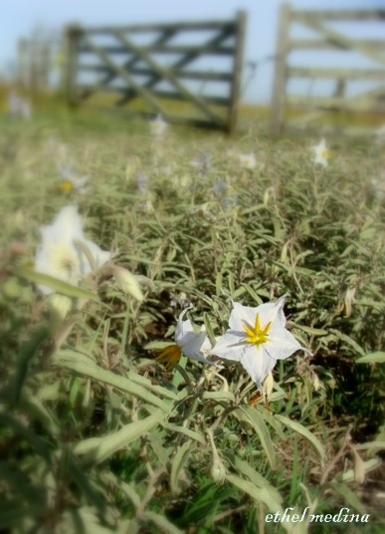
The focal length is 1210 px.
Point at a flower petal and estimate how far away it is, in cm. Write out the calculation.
Location: (257, 363)
Endpoints: (251, 344), (261, 388)
Apparent span = √((261 − 251)² + (388 − 344)²) = 45 px
Real span ≈ 1.6 cm
Distance = focal length × real span / apparent span = 1210 × 1.6 / 45 = 43.0 cm
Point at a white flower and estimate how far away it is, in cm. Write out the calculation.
Location: (257, 339)
Endpoints: (225, 359), (284, 314)
Apparent span = √((284 − 225)² + (359 − 314)²) = 74 px
Real span ≈ 2.7 cm
Distance = focal length × real span / apparent span = 1210 × 2.7 / 74 = 44.1 cm
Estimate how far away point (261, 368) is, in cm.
43.8
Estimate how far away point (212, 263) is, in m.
0.50
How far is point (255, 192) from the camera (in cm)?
53.9
